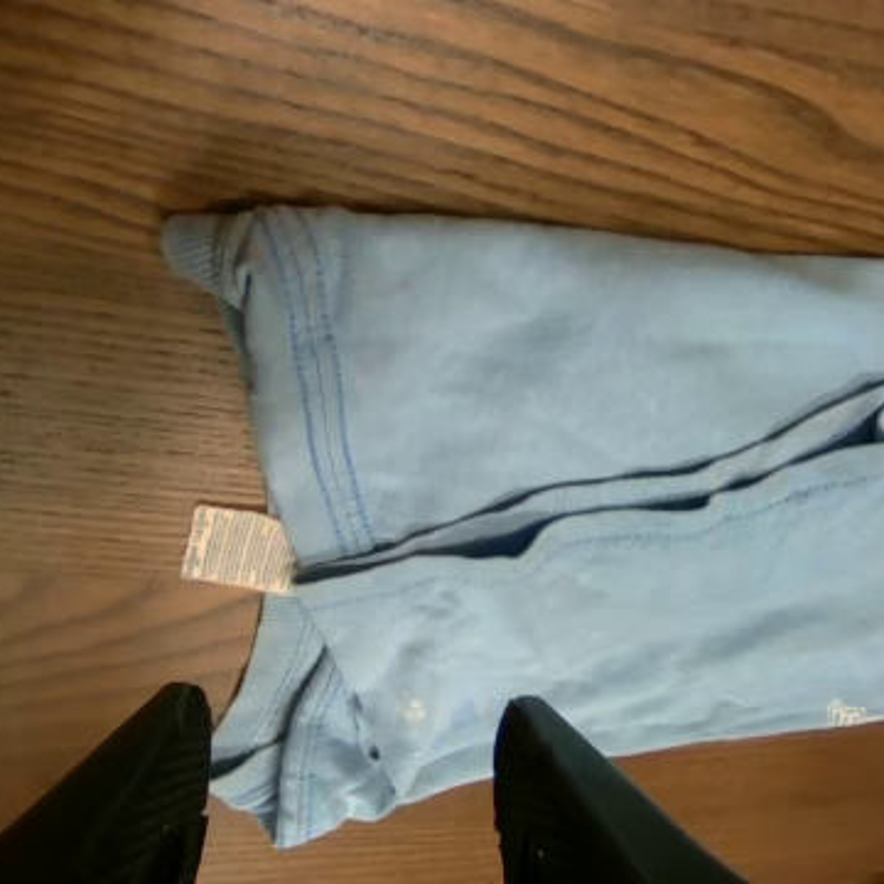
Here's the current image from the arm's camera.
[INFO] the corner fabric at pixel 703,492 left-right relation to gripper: Right
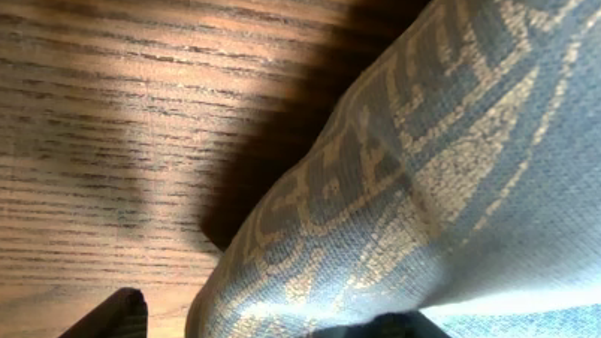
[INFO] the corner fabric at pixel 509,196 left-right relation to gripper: Right
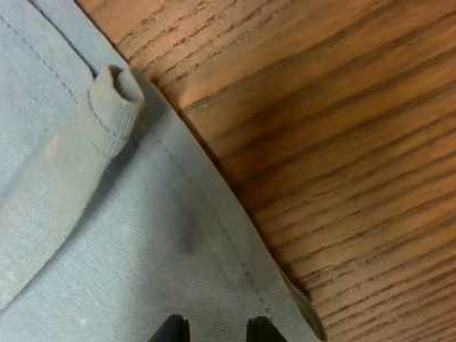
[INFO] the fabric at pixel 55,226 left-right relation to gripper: Left
